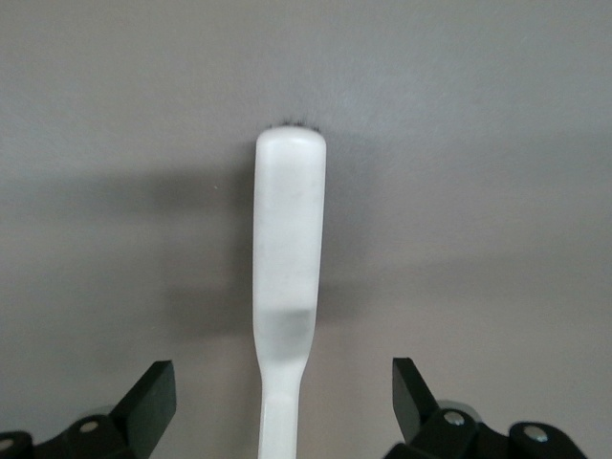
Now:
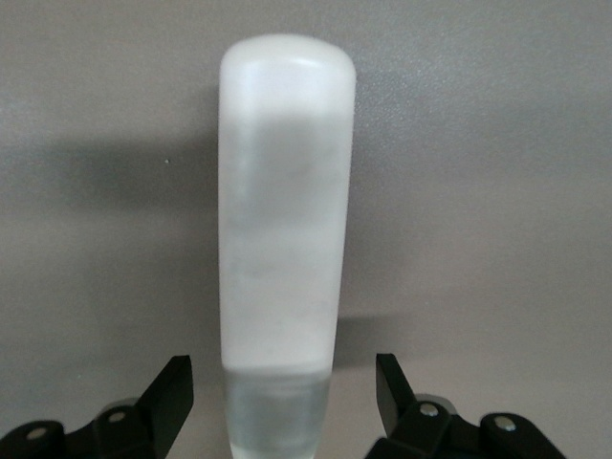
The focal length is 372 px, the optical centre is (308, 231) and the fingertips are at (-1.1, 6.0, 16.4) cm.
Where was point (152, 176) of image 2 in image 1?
[206, 196]
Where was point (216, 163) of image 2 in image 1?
[252, 189]
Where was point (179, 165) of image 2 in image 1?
[223, 189]
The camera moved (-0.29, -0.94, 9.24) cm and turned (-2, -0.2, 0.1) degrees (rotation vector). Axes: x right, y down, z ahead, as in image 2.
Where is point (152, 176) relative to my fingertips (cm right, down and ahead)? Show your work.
In image 1: (206, 196)
Lens distortion: small
Without the rotation = (206, 196) rotated by (2, 0.2, -0.1) degrees = (207, 183)
Disparity in x = 207 - 152 = 55 px
Pixels from centre = 207 - 308 = -101 px
Depth = (focal length · move right - pixels from centre · move ahead) / disparity = (372 · (-0.29) - (-101) · 9.24) / 55 = (-107.88 - (-933.24)) / 55 = 825.36 / 55 = 15.0 cm
Right of the camera = (x - centre x) · depth / focal length = (152 - 308) · 15.0 / 372 = -6.3 cm
Down from the camera = (y - centre y) · depth / focal length = (176 - 231) · 15.0 / 372 = -2.2 cm
Offset = (right, down, depth) - fingertips = (-6.3, -2.2, 15.0) - (-1.1, 6.0, 16.4) = (-5.2, -8.2, -1.4) cm
If I closed now, would that point be between the fingertips? no
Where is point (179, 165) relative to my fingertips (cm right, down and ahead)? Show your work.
In image 1: (223, 189)
Lens distortion: small
Without the rotation = (223, 189) rotated by (2, 0.2, -0.1) degrees = (224, 176)
Disparity in x = 224 - 179 = 45 px
Pixels from centre = 224 - 308 = -84 px
Depth = (focal length · move right - pixels from centre · move ahead) / disparity = (372 · (-0.29) - (-84) · 9.24) / 45 = (-107.88 - (-776.16)) / 45 = 668.28 / 45 = 14.9 cm
Right of the camera = (x - centre x) · depth / focal length = (179 - 308) · 14.9 / 372 = -5.2 cm
Down from the camera = (y - centre y) · depth / focal length = (165 - 231) · 14.9 / 372 = -2.6 cm
Offset = (right, down, depth) - fingertips = (-5.2, -2.6, 14.9) - (-1.1, 6.0, 16.4) = (-4.1, -8.6, -1.5) cm
If I closed now, would that point be between the fingertips? no
